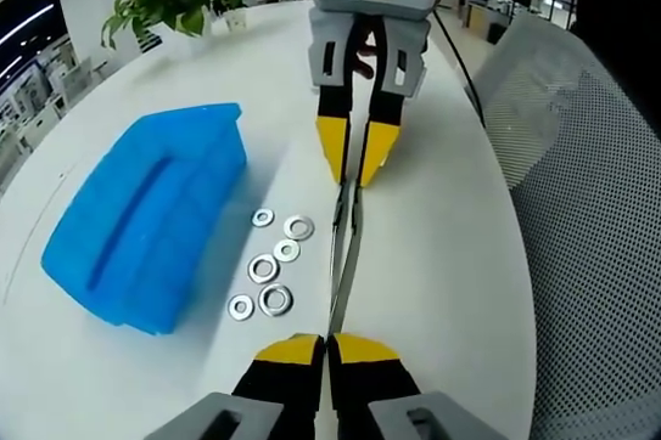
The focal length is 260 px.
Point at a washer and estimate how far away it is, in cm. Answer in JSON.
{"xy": [274, 289], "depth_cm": 14.0}
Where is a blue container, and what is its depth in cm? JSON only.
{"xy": [125, 247], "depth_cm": 16.0}
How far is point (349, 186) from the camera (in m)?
0.184
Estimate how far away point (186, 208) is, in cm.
13.4
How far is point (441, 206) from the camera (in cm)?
16.8
